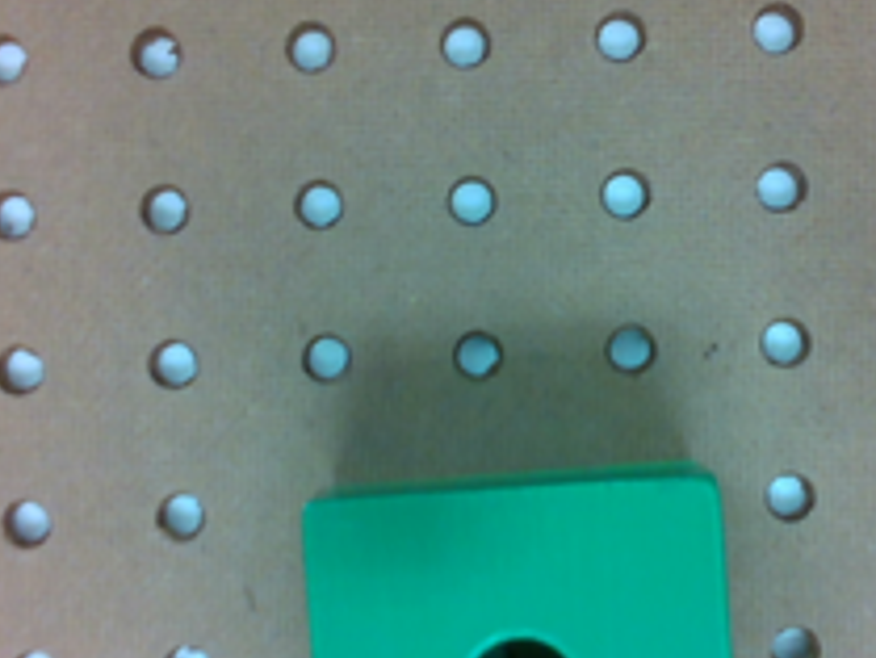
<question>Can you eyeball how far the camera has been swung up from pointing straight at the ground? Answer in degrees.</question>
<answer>5°</answer>
